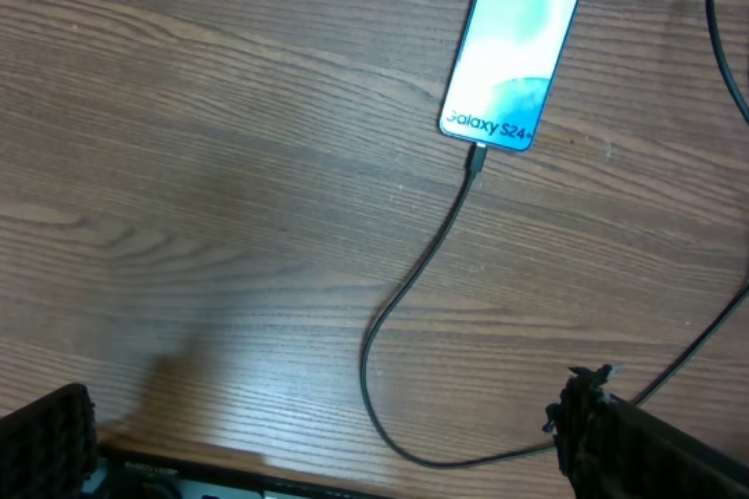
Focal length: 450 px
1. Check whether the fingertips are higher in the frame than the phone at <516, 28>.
no
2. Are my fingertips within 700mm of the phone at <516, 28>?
yes
